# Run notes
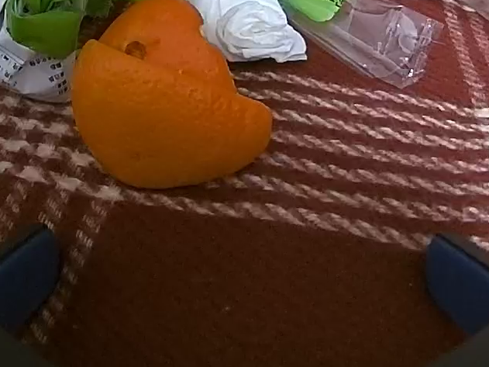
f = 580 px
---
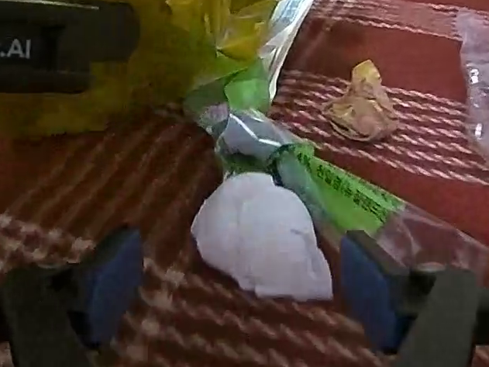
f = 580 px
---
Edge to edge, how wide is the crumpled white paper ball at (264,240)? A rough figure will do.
Close to 4 centimeters.
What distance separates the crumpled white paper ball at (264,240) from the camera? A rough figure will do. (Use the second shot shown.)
Roughly 18 centimeters.
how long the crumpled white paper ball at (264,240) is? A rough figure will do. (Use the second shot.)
Probably 5 centimeters.
